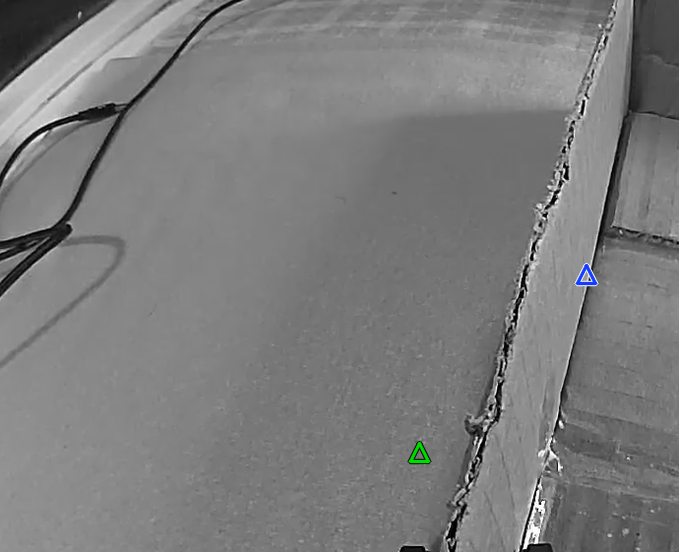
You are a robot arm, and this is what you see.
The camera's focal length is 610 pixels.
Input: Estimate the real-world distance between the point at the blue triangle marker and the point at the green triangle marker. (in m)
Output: It's about 0.065 metres.
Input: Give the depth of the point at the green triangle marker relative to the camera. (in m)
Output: 0.144 metres from the camera.
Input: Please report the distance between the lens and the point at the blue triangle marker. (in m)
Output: Depth: 0.153 metres.
